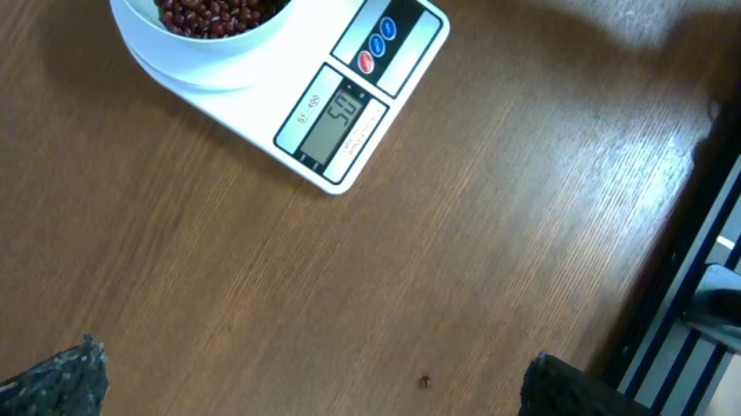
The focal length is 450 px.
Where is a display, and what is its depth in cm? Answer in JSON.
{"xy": [340, 114], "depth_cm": 31.3}
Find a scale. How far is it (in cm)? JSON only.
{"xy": [307, 90], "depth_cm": 31.0}
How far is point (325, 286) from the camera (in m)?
0.32
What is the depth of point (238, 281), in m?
0.32
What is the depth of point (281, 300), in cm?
32.3
